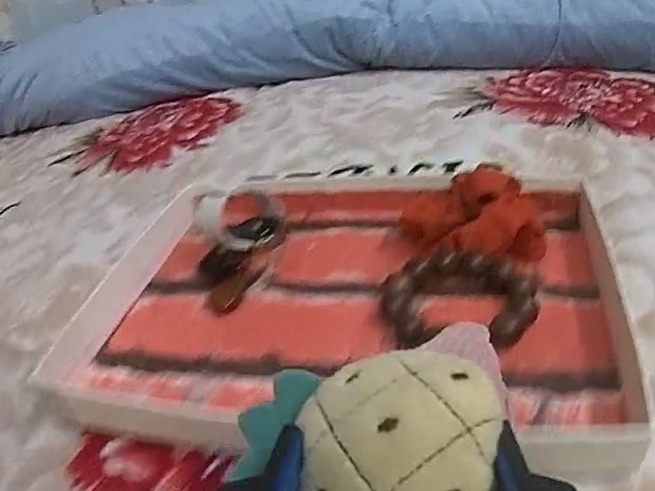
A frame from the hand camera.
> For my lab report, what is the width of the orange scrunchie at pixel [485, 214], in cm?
Probably around 9.1 cm.
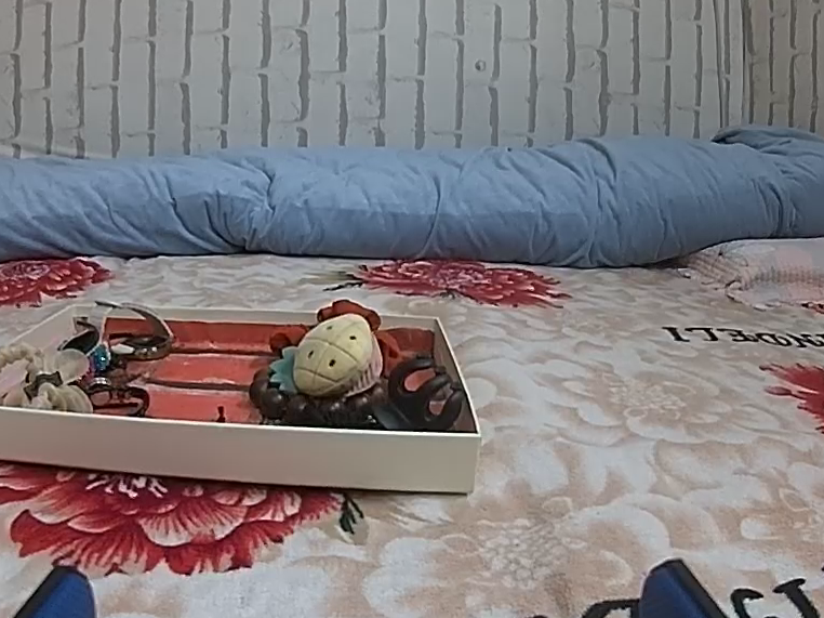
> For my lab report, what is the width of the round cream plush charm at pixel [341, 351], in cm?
Probably around 5.7 cm.
